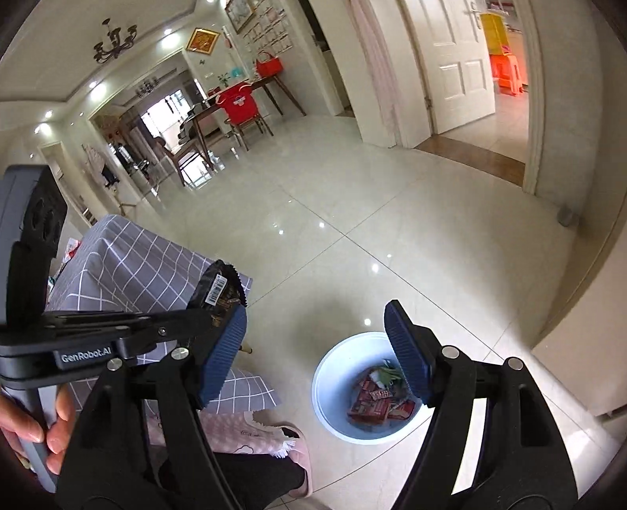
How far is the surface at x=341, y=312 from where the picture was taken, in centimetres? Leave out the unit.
85.7
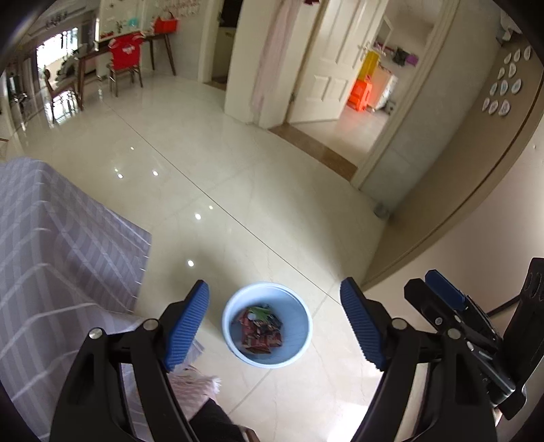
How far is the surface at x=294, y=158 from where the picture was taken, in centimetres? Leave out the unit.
138.5
